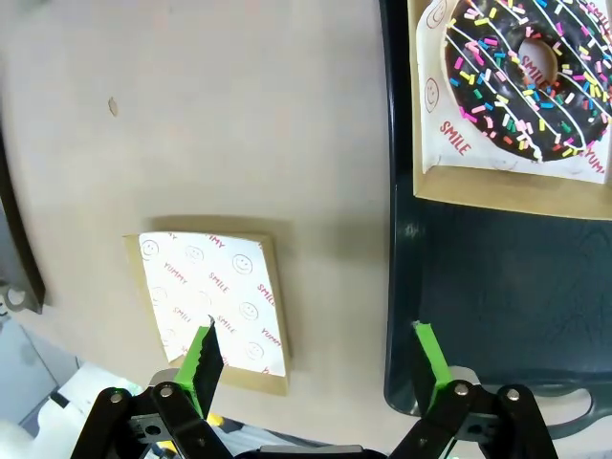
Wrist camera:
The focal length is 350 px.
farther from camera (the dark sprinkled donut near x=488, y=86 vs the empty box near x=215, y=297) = The empty box
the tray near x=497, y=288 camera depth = 20.1 centimetres
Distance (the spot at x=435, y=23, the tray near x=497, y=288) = 16.2 centimetres
